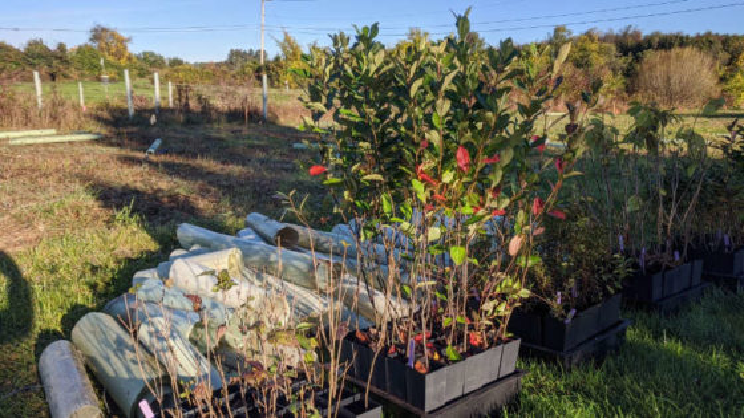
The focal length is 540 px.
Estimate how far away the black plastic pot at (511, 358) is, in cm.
235.0
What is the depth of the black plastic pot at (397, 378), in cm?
216.2
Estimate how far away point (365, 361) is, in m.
2.32
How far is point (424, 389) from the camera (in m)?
2.06
